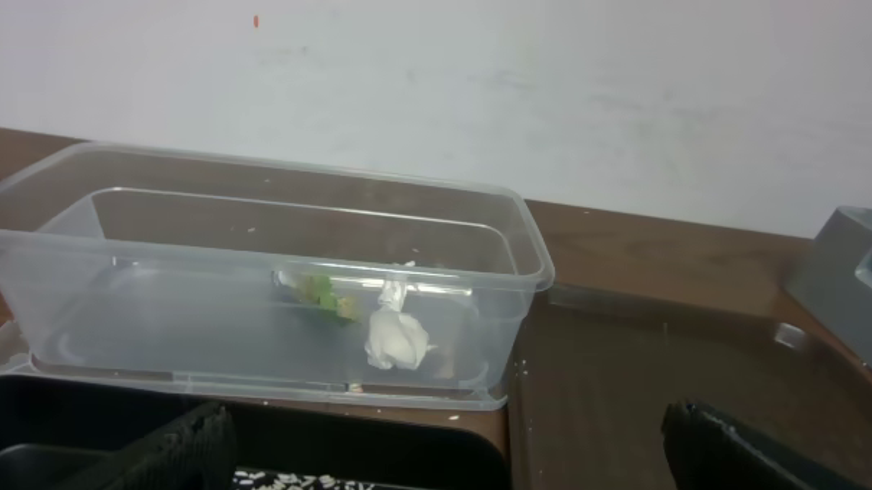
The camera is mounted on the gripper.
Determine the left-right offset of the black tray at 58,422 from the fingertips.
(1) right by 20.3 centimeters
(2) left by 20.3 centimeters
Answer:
2
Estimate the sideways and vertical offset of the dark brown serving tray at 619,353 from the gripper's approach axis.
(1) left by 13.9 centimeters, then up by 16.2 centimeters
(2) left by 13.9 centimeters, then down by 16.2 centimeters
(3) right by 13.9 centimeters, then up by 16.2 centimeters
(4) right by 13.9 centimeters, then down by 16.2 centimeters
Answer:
4
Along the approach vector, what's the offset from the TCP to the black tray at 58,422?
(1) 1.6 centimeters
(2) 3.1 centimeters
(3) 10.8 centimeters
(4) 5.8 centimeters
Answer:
3
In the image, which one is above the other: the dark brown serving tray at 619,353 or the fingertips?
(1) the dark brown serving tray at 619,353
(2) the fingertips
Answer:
1
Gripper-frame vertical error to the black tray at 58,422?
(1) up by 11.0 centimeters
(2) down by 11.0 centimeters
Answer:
2
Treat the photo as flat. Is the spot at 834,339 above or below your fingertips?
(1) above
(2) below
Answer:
1
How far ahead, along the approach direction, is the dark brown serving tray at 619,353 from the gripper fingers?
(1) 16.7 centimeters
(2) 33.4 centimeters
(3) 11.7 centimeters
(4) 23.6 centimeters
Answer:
4
